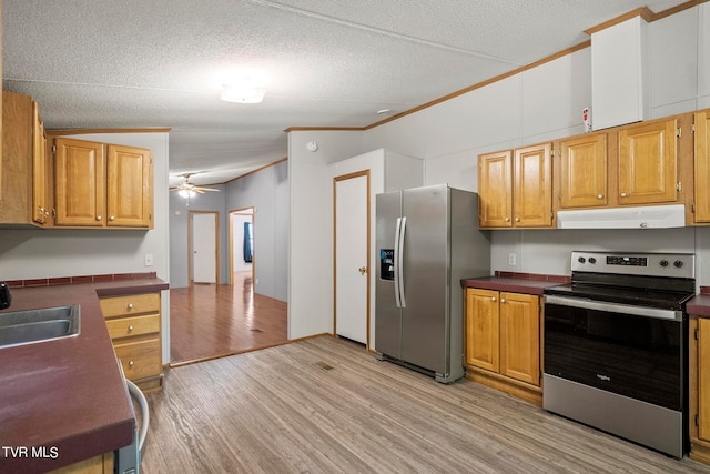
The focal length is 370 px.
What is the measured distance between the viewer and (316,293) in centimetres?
477

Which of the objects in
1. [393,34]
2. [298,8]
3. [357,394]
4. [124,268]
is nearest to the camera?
[298,8]

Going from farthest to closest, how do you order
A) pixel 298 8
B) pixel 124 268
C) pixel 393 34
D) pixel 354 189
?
pixel 354 189
pixel 124 268
pixel 393 34
pixel 298 8

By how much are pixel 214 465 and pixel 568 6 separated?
352 centimetres

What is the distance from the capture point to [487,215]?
3318mm

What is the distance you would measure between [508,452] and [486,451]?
13 cm

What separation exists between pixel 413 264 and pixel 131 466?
9.42 ft

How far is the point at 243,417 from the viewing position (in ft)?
8.79

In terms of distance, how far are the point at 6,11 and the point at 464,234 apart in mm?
3266

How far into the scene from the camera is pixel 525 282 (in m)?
3.10

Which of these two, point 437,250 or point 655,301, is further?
point 437,250

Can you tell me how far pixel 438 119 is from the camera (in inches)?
159

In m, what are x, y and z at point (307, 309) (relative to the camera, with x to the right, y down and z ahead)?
(-0.60, 0.91, 4.70)

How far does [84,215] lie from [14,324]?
140 centimetres

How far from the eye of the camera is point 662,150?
2311mm

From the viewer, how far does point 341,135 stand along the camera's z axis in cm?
498

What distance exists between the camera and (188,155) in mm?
5844

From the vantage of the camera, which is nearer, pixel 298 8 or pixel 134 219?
pixel 298 8

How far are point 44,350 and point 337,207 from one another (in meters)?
3.57

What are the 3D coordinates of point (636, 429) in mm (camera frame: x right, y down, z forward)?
(1719, 1173, 2270)

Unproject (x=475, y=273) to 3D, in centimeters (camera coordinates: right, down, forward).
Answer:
(111, 34, 343)

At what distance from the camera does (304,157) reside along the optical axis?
4.74 metres

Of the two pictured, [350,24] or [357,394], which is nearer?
[350,24]
